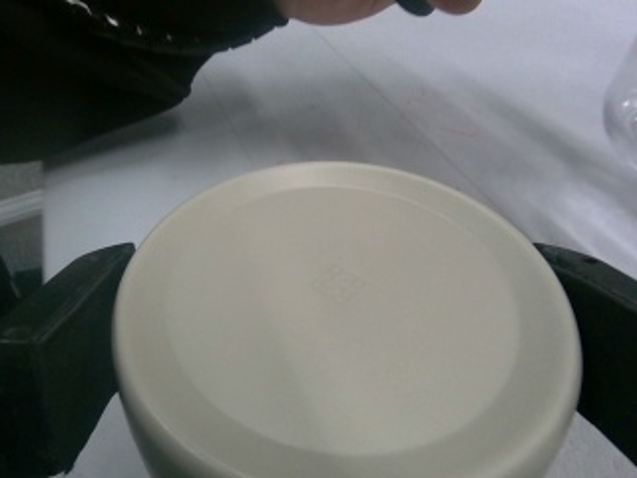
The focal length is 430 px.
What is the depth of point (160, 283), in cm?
7.6
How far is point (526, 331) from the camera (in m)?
0.069
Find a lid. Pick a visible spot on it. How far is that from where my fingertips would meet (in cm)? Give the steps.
Where the fingertips would meet: at (324, 263), depth ~ 11.2 cm
Lid: at (347, 333), depth ~ 7.0 cm
Ahead = object depth - fingertip depth = 7.0 - 11.2 = -4.2 cm
Right of the fingertips ~ 0.0 cm
Down from the fingertips ~ 0.9 cm
Straight-line distance = sqrt(ahead**2 + right**2 + down**2) = sqrt((-4.2)**2 + 0.0**2 + 0.9**2) = 4.3 cm
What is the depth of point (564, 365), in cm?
6.5
